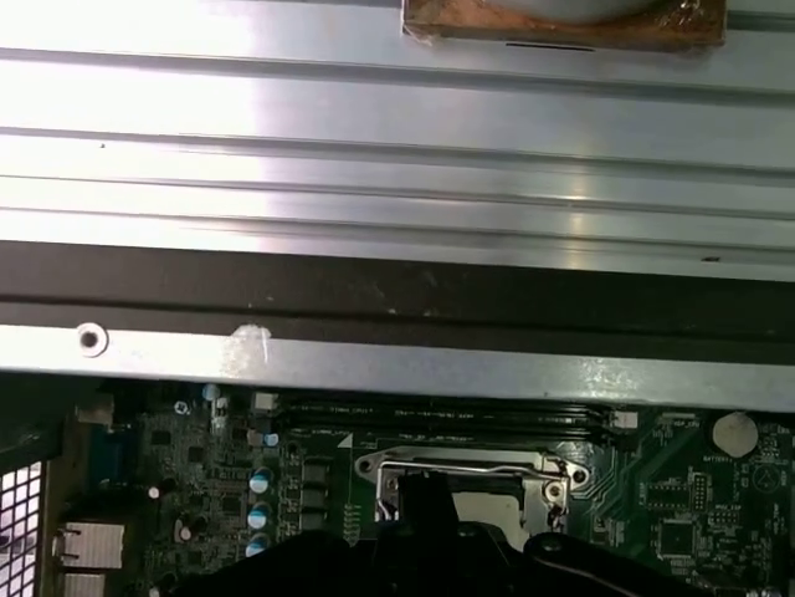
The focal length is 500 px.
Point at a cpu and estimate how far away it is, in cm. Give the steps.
Position in the image: (491, 504)
Endpoints: (457, 493), (522, 526)
Size in the image = √((522 - 457)² + (526 - 493)²) = 73 px
Real size ≈ 3.1 cm
Distance = focal length · real size / size in the image = 500 · 3.1 / 73 = 21.2 cm
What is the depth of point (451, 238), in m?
0.26
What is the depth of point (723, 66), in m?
0.24
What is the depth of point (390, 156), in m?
0.25
